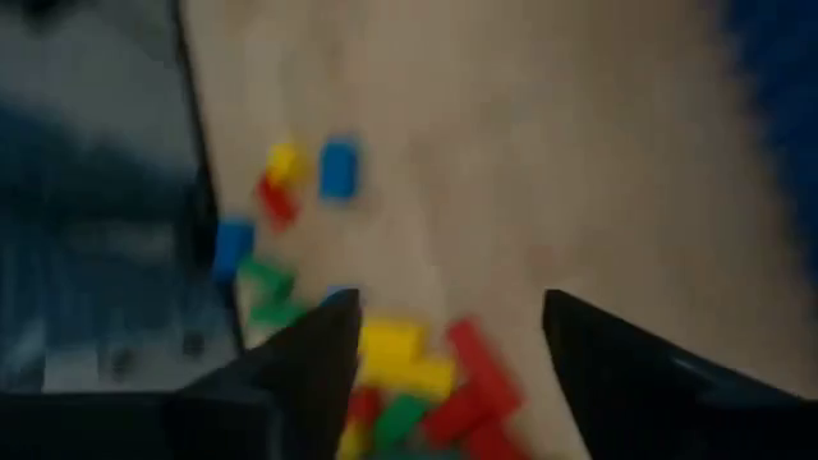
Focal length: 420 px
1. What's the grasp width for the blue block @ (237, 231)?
about 3.8 centimetres
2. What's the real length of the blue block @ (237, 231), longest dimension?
about 6.9 centimetres
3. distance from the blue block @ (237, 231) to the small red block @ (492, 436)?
about 33.4 centimetres
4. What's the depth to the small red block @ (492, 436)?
about 36.2 centimetres
